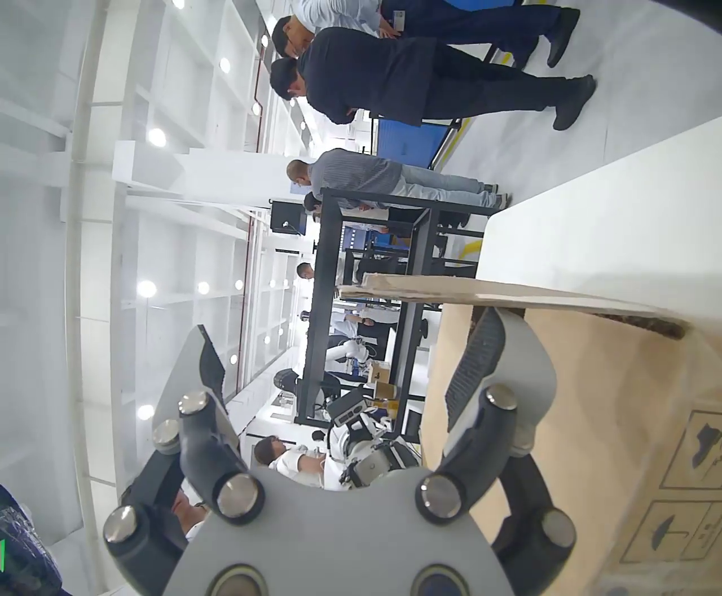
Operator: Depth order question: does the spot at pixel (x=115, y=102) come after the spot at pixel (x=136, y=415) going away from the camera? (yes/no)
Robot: No
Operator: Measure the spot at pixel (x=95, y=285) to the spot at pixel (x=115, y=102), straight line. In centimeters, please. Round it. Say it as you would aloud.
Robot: Two hundred eighteen centimetres
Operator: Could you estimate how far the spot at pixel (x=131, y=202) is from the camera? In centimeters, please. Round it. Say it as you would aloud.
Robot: Three hundred forty-seven centimetres
